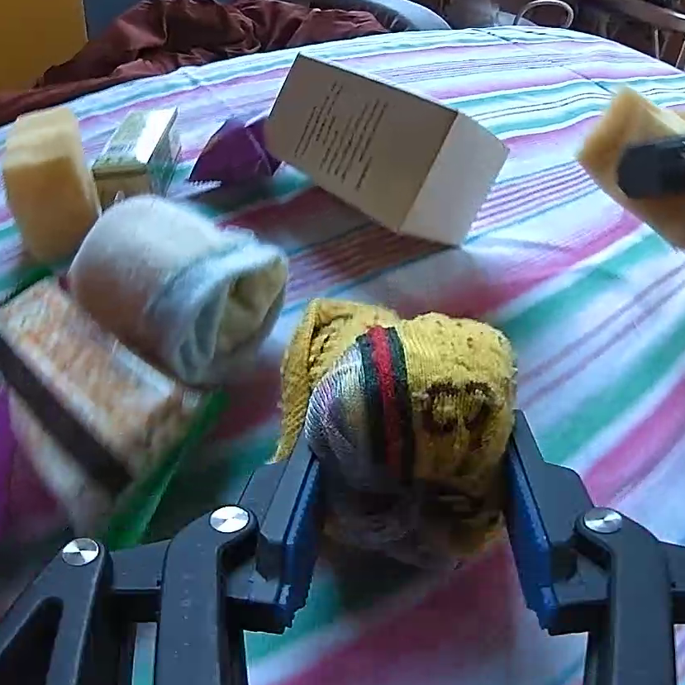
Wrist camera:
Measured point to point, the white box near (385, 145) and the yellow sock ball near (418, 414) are 125 mm apart.
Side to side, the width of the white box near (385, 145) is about 51 mm.
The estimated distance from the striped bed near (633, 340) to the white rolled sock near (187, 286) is 161 mm.
